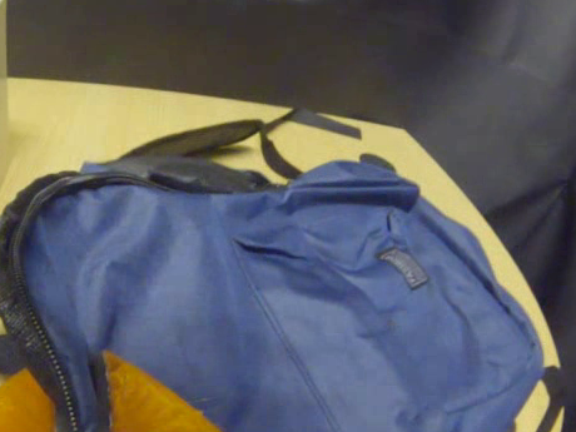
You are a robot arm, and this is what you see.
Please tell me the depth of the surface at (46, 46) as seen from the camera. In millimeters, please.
488

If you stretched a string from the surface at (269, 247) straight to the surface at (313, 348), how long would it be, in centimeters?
9.1

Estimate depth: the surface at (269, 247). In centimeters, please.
30.2

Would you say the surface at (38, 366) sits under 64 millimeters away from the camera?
No

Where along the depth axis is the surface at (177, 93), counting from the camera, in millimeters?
598

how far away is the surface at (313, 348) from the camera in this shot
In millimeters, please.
251

